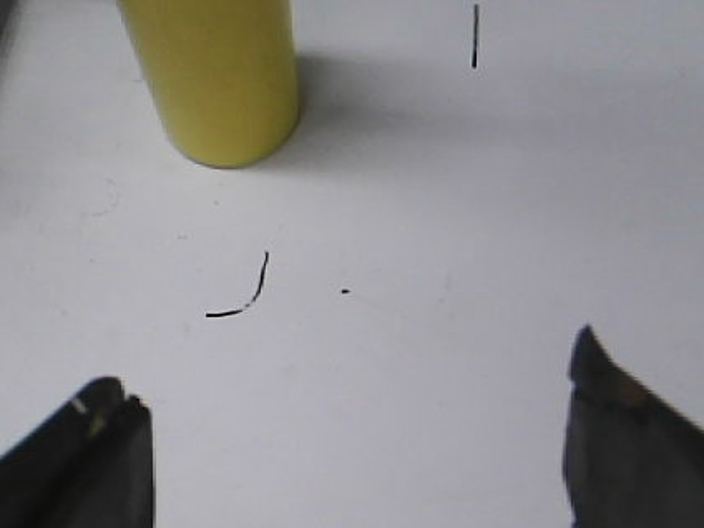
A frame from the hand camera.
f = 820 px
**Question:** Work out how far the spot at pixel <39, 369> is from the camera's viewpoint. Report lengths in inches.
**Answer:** ~12.8 inches.

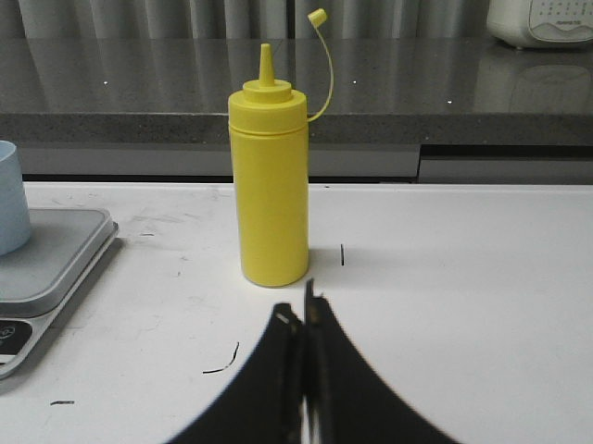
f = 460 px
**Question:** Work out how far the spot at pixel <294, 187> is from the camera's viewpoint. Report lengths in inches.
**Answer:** ~14.6 inches.

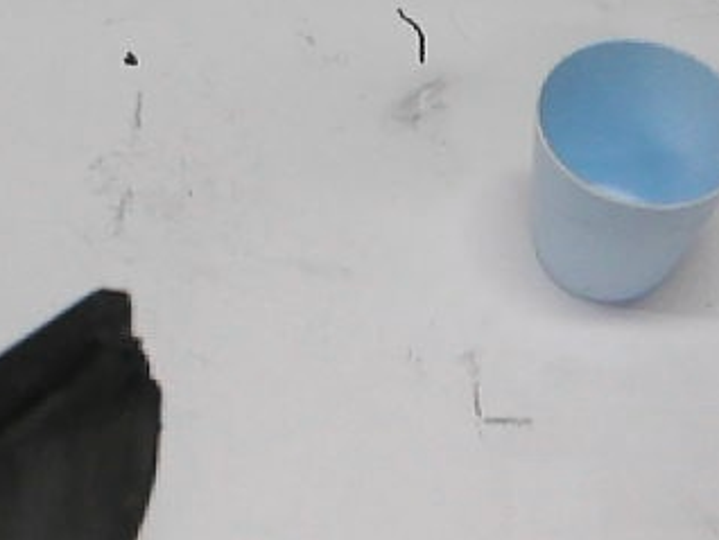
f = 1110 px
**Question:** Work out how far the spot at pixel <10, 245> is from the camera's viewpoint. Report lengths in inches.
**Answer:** ~17.3 inches.

